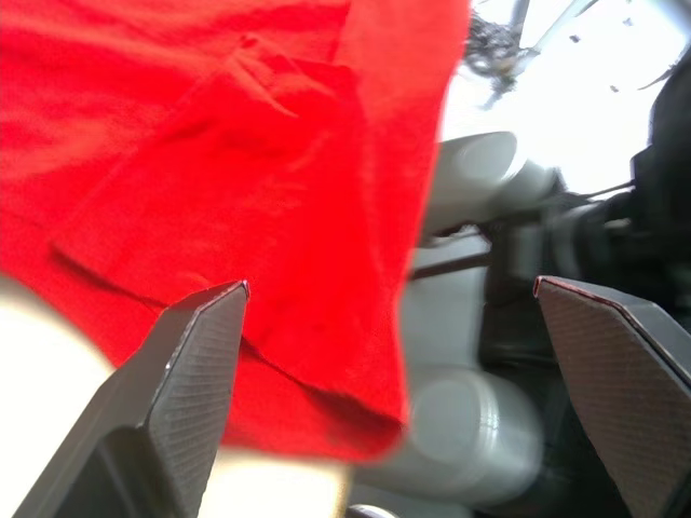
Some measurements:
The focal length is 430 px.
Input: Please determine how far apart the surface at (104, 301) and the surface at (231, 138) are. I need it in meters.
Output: About 0.078 meters
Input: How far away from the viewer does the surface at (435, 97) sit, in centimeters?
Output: About 21.2 centimeters
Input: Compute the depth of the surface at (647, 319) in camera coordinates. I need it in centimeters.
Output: About 7.1 centimeters
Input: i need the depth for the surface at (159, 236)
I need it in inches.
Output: About 5.5 inches
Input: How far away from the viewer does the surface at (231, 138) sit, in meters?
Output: About 0.168 meters
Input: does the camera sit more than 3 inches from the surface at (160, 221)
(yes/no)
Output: Yes
